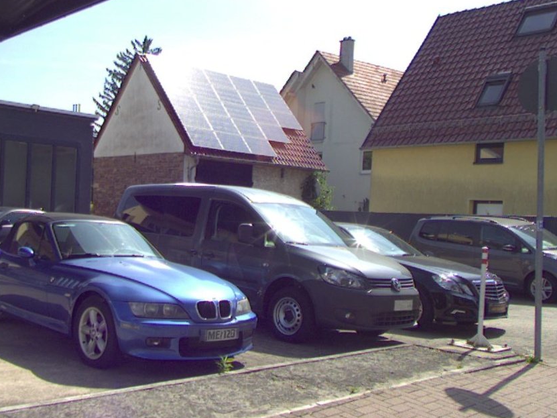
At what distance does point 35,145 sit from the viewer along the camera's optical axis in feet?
60.6

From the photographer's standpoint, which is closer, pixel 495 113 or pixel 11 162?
pixel 11 162

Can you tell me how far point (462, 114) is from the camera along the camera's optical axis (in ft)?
72.8

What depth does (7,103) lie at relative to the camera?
17.7 meters

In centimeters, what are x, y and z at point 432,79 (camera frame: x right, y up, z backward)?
(523, 438, -2521)

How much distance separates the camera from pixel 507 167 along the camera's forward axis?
69.7 feet

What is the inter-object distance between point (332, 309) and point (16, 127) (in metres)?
14.0

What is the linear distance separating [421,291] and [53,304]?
5.42 meters

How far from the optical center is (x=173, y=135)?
24956 mm

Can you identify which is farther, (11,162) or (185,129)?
(185,129)

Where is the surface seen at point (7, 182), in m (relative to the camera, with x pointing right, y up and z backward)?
(-7.66, 0.76, -17.83)

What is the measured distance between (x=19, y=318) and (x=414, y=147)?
1922 centimetres

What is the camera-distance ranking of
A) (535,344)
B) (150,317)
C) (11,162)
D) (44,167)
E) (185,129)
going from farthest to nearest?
(185,129) → (44,167) → (11,162) → (535,344) → (150,317)

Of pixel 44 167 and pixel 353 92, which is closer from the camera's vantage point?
pixel 44 167

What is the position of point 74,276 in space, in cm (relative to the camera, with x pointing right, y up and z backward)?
(-167, -52, -523)

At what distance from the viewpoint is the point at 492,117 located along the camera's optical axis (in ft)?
70.5

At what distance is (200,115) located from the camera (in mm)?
26837

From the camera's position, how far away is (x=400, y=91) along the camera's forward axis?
24742 mm

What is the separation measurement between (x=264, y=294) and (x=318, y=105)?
33466 millimetres

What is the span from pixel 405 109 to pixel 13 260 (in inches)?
780

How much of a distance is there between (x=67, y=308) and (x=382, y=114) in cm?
2046

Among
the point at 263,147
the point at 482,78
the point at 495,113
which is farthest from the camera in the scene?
the point at 263,147

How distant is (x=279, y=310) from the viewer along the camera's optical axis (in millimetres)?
6971
